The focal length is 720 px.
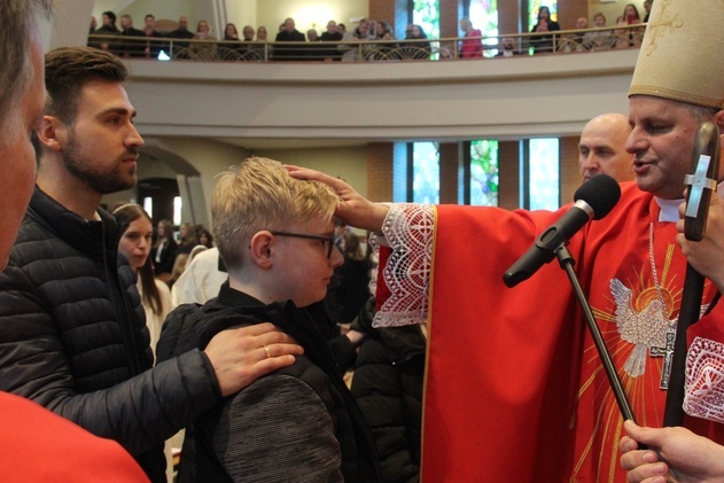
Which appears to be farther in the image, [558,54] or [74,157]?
[558,54]

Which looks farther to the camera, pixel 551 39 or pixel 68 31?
pixel 551 39

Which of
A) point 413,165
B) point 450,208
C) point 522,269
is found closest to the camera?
point 522,269

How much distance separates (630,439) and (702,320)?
0.39 m

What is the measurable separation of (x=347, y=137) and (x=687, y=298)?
455 inches

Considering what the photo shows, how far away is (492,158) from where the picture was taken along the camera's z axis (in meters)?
14.0

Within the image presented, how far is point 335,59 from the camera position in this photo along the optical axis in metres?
12.9

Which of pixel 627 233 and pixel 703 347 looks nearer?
pixel 703 347

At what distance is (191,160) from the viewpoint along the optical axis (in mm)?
13128

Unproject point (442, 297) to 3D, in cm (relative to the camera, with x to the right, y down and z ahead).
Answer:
(22, 16, 200)

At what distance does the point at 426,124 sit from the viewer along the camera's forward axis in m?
12.2

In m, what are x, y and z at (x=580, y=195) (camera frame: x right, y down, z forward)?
(0.45, -0.10, 1.49)

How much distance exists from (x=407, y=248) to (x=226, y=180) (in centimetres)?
58

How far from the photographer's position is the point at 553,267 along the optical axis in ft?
6.42

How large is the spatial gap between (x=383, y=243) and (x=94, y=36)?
38.1 ft

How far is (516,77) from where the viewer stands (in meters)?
11.7

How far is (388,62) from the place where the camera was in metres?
12.2

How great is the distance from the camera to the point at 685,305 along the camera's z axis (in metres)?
1.24

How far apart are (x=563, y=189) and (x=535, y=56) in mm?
2782

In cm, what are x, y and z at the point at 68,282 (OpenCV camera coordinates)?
(-61, 9, 152)

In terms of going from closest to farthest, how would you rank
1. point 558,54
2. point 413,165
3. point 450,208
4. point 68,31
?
point 450,208 → point 68,31 → point 558,54 → point 413,165

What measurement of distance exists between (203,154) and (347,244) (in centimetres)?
715

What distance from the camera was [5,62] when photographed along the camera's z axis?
608mm
